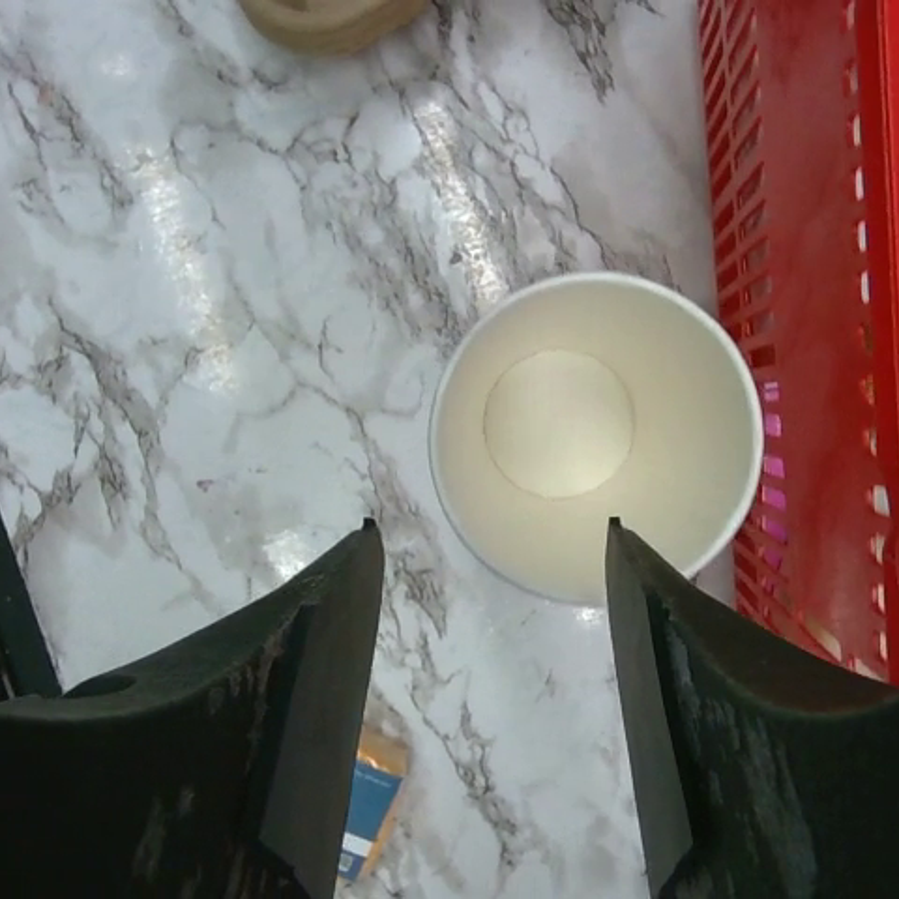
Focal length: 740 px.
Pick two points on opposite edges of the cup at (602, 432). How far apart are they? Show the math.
True size ≈ 8.8 cm
Edges: (434, 483), (754, 387)
Size in pixels = sqrt((754 - 434)^2 + (483 - 387)^2) = 334 px
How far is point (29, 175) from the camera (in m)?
0.38
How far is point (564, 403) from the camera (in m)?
0.30
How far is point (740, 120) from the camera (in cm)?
33.4
